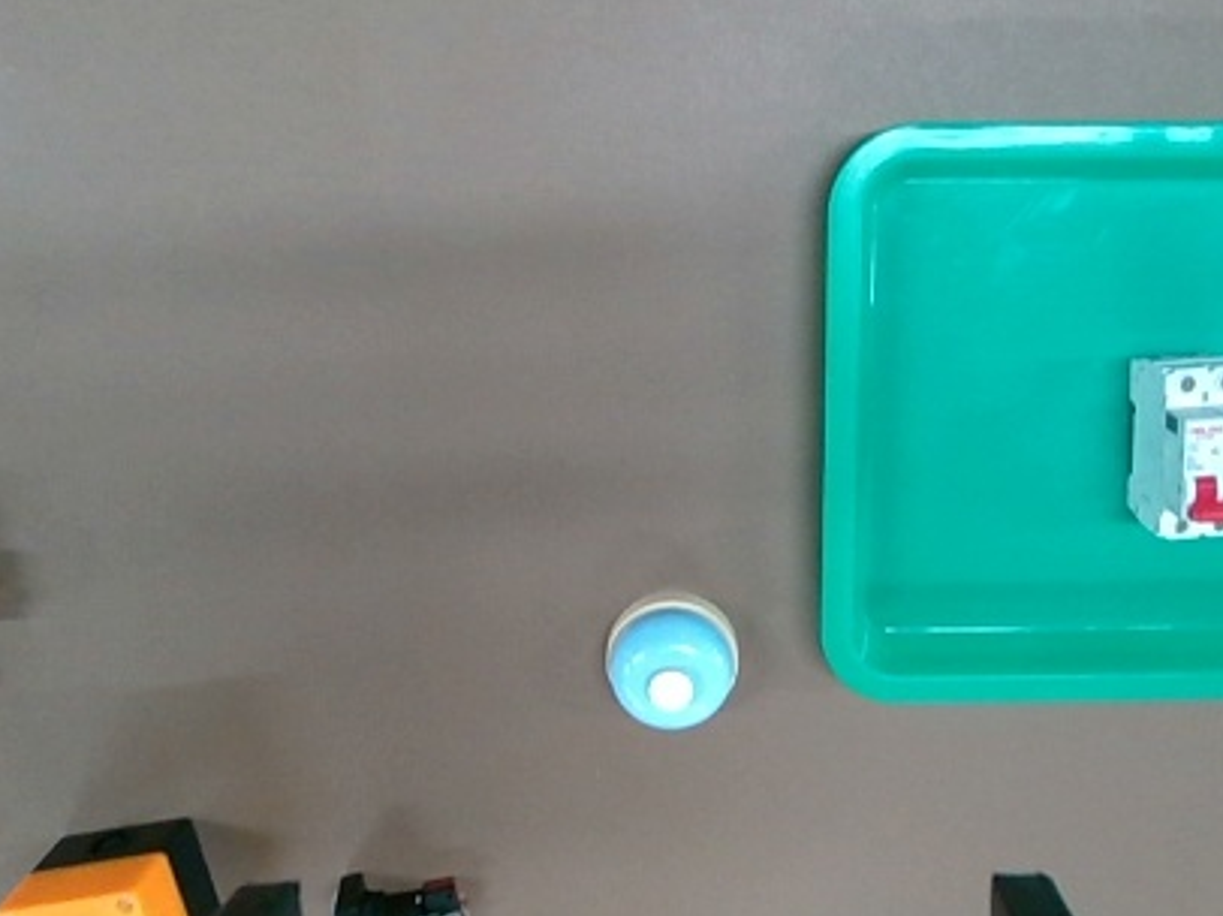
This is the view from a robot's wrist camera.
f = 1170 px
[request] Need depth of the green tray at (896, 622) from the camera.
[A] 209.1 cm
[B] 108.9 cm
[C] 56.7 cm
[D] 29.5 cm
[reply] C
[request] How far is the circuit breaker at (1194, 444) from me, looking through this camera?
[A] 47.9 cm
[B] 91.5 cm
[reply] A
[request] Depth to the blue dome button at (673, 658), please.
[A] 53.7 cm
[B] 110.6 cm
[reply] A
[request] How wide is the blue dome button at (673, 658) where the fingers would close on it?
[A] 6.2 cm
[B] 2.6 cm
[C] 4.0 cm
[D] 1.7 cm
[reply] A
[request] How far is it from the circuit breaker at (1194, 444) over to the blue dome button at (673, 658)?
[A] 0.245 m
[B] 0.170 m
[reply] A
